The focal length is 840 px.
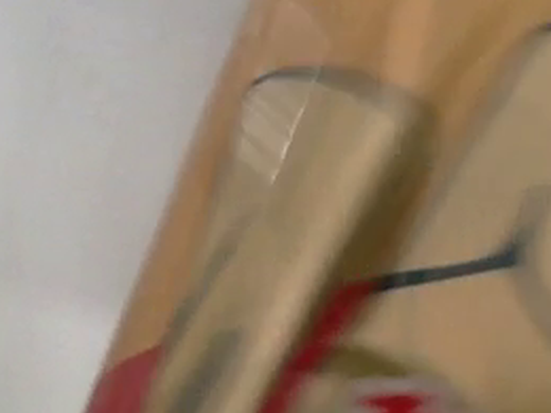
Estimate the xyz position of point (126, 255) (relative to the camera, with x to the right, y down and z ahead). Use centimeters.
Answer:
(-2.6, 0.9, 14.9)

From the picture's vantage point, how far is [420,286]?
72 mm

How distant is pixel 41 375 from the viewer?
0.501 ft

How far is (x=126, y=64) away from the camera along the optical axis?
0.495 feet

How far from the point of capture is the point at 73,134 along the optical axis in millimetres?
153

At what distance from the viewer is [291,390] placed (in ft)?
0.237

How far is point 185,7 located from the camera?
0.485 feet

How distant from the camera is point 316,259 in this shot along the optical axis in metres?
0.074

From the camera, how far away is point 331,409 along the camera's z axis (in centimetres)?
7.2

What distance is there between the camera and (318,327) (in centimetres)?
7.3
